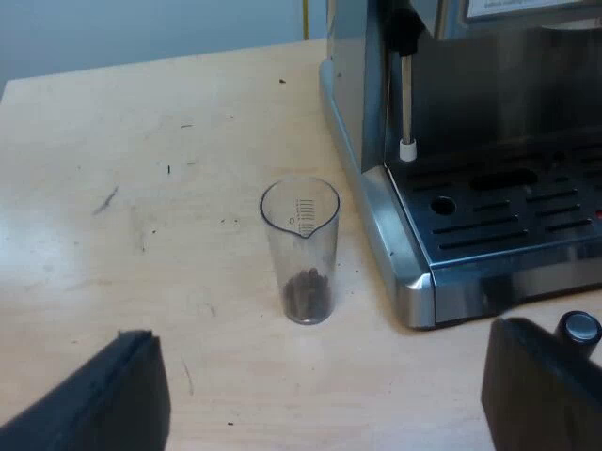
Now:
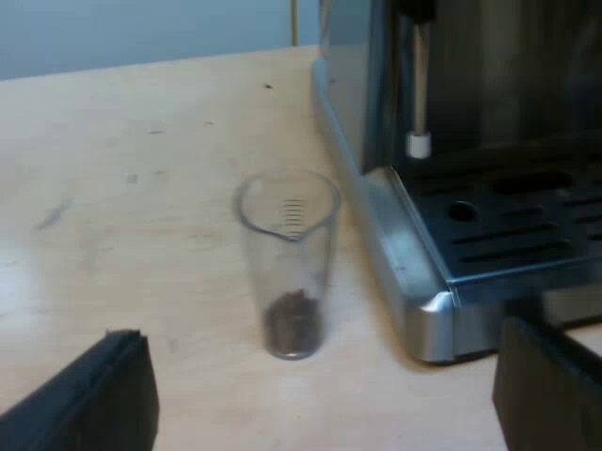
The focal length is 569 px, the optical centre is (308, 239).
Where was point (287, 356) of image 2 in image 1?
[303, 322]
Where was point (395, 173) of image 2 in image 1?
[389, 171]
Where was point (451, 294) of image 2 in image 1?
[432, 275]
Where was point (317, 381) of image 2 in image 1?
[326, 341]
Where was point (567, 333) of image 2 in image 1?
[527, 303]
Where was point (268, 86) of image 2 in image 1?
[282, 81]
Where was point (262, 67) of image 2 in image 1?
[277, 62]
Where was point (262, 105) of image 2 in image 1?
[278, 100]
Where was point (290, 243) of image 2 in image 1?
[301, 238]
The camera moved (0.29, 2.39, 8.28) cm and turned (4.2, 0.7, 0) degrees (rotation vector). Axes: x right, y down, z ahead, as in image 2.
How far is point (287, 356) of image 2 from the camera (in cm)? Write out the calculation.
In image 1: (303, 322)
Lens distortion: small
With the camera's turn undone = (303, 322) rotated by (-4.2, -0.7, 0) degrees = (296, 365)
Shift in x = 296 - 287 = 9 px, too small to triangulate
Estimated depth ≈ 34.5 cm
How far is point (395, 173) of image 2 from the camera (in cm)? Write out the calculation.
In image 1: (389, 171)
Lens distortion: small
With the camera's turn undone = (389, 171) rotated by (-4.2, -0.7, 0) degrees = (381, 213)
Shift in y = 213 - 173 = 40 px
Pixels from centre = 213 - 239 = -26 px
Depth = (focal length × move down - pixels from centre × move ahead) / shift = (569 × 2.39 - (-26) × 8.28) / 40 = (1359.91 - (-215.28)) / 40 = 1575.19 / 40 = 39.4 cm
